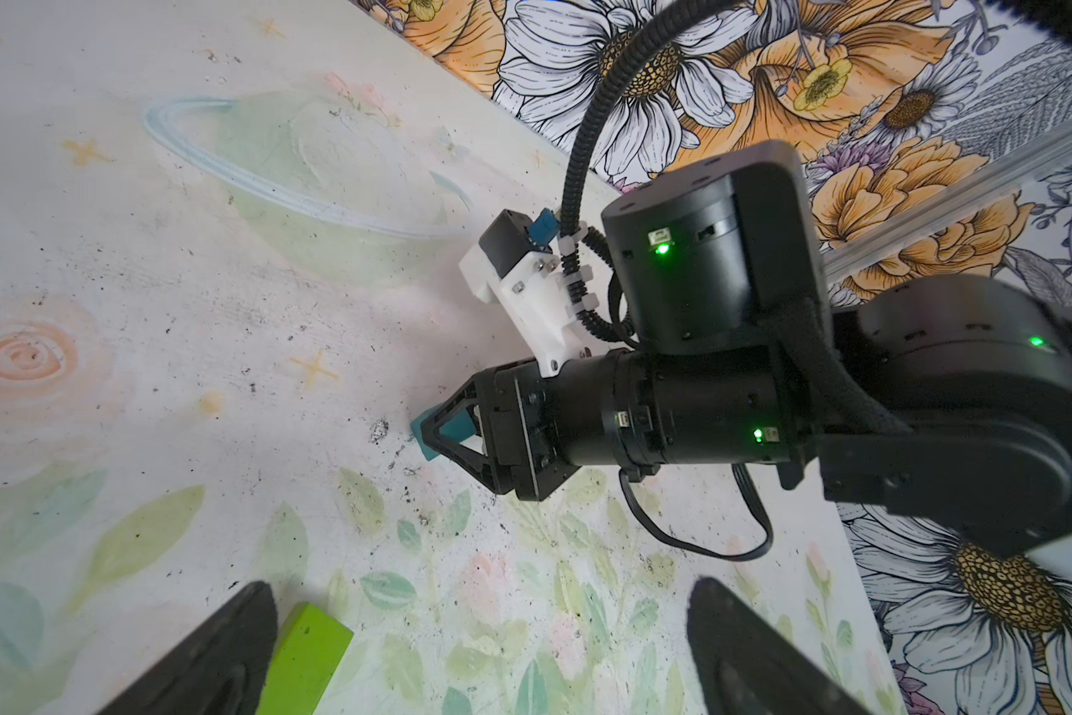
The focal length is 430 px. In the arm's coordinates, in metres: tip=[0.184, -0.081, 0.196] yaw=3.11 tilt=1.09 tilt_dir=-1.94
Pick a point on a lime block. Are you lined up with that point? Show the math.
Lime block: at (300, 669)
Spot straight below the gripper: (308, 623)
Gap right in the picture ≈ 0.000 m
Gap up in the picture ≈ -0.018 m
Picture right, in the arm's axes = (cos(yaw), sin(yaw)) = (cos(3.11), sin(3.11)) = (-1.000, 0.032)
Picture up, in the arm's axes = (-sin(yaw), cos(yaw)) = (-0.032, -1.000)
Move = gap right · picture right + gap up · picture up = 0.000 · (-1.000, 0.032) + (-0.018) · (-0.032, -1.000) = (0.001, 0.018) m
New position = tip + move = (0.184, -0.081) + (0.001, 0.018) = (0.185, -0.063) m
Distance to move = √(0.001² + 0.018²) = 0.018 m
Lined up (within 0.02 m)? 0.018 < 0.02, so yes
